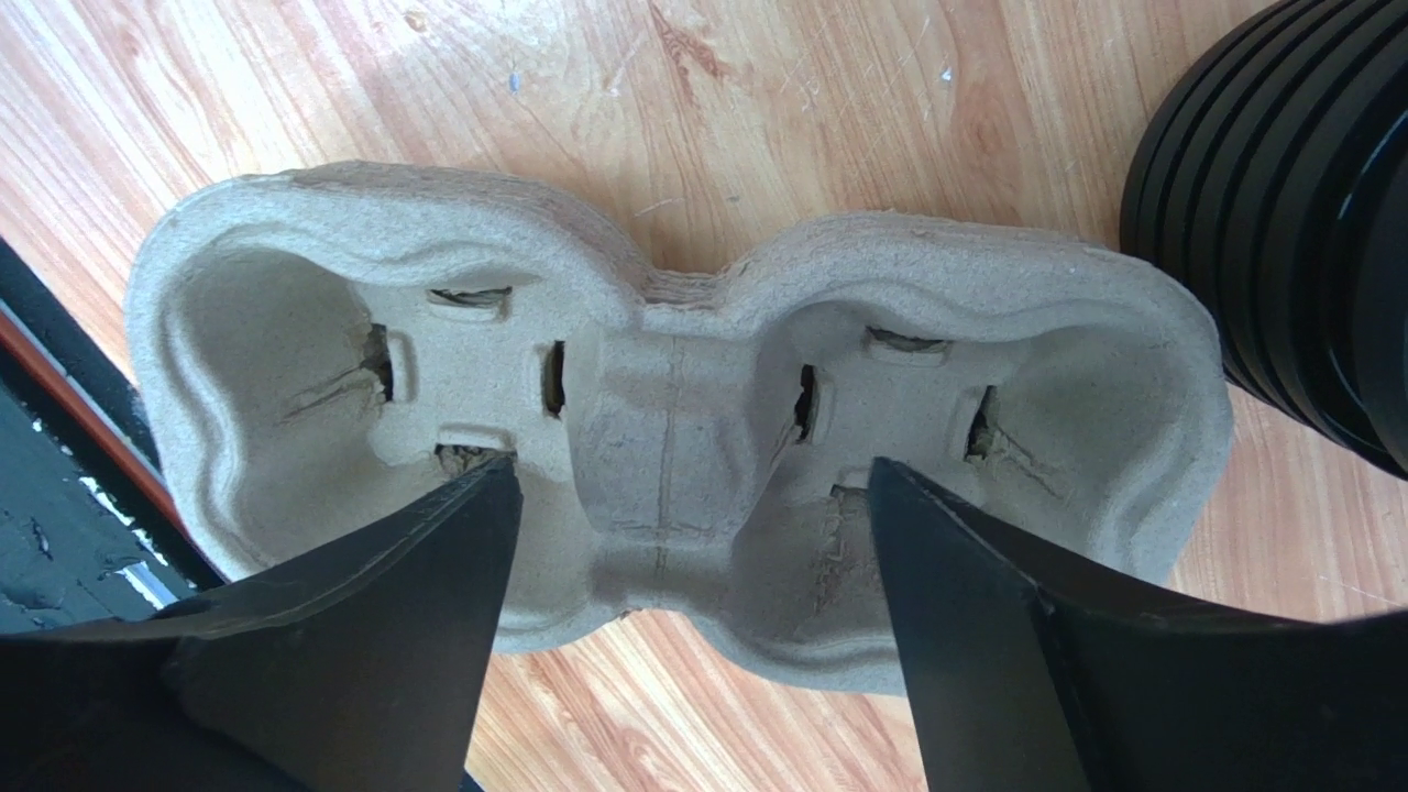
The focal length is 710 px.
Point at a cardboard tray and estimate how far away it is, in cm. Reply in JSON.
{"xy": [925, 248], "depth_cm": 12.2}
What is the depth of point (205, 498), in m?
0.151
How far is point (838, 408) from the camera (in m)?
0.181
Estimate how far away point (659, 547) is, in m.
0.152
